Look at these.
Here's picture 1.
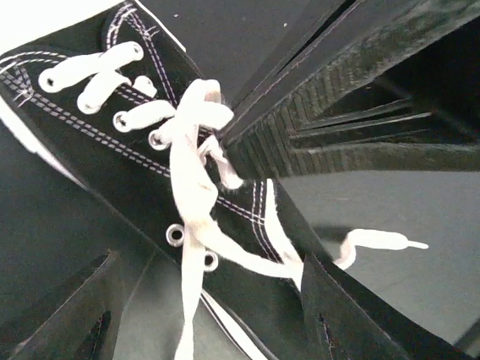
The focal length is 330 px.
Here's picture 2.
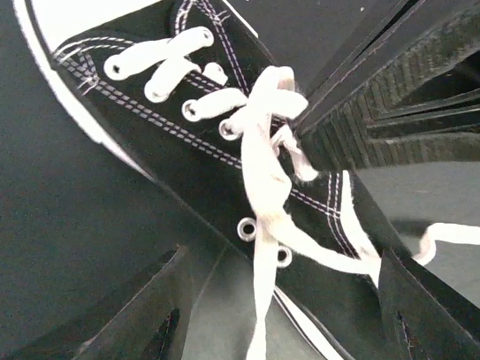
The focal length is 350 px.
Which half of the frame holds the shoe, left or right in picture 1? left
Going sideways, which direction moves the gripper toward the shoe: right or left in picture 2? left
